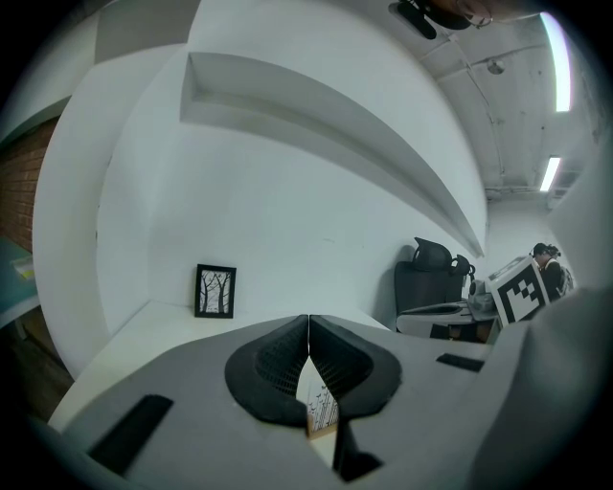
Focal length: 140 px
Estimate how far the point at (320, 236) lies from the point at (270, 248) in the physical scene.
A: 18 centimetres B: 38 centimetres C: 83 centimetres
A: 18 centimetres
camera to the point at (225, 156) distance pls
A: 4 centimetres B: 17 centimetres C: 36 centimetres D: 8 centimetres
C: 36 centimetres
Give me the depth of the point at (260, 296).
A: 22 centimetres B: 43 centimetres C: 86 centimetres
B: 43 centimetres
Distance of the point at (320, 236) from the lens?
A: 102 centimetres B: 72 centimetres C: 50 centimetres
C: 50 centimetres
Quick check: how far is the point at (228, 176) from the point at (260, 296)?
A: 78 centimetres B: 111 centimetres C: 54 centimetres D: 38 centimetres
D: 38 centimetres
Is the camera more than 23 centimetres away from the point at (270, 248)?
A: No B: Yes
B: Yes
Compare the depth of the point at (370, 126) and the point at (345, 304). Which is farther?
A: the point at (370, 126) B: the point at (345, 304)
B: the point at (345, 304)
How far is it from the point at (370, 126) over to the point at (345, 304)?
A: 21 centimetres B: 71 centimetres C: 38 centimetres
B: 71 centimetres
